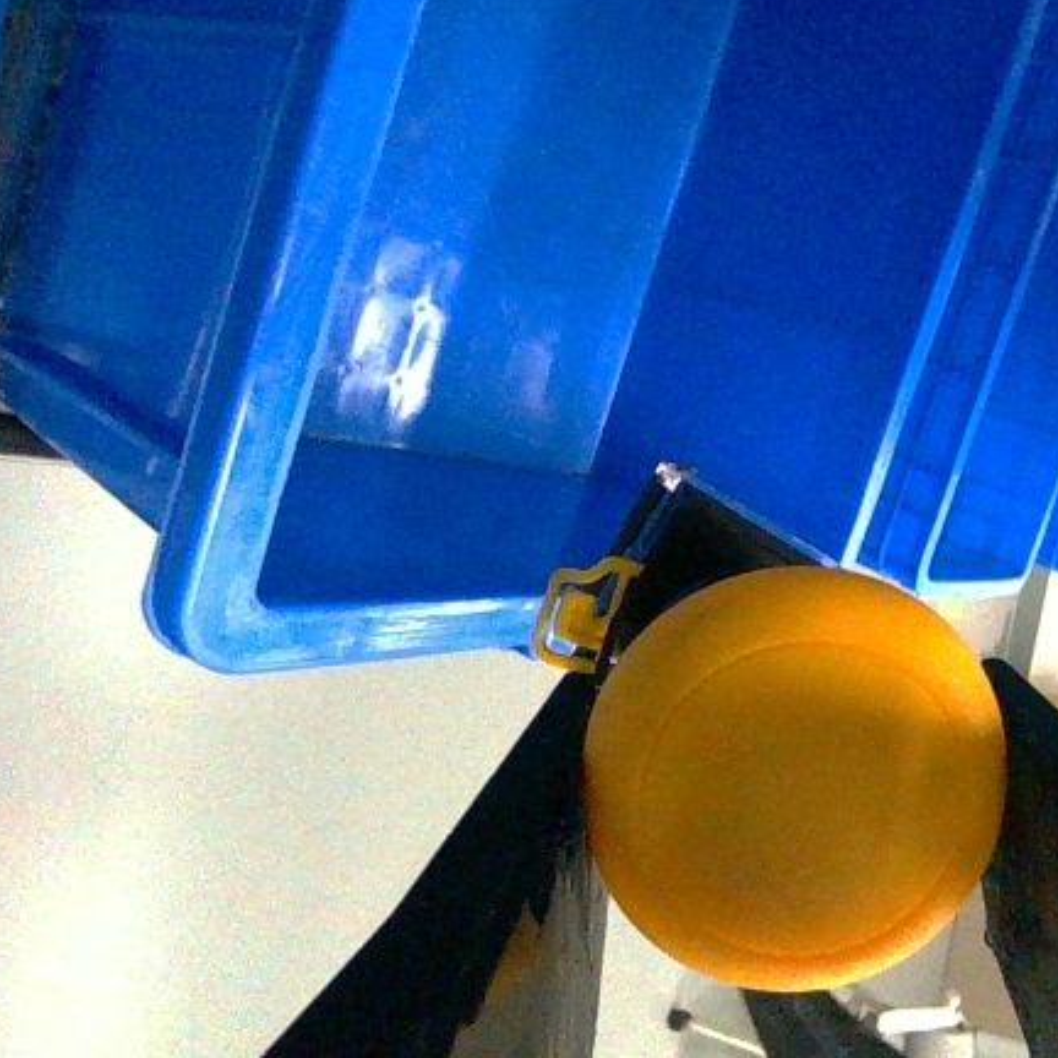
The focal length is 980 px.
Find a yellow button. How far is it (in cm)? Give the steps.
Location: (792, 780)
Opposite edges: (794, 566), (794, 990)
Span in pixels = 990 - 566 = 424 px
Physical span ≈ 3.4 cm
Distance from the camera = focal length · physical span / span in pixels = 980 · 3.4 / 424 = 7.9 cm
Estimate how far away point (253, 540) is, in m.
0.187
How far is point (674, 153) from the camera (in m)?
0.515
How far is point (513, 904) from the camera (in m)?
0.066
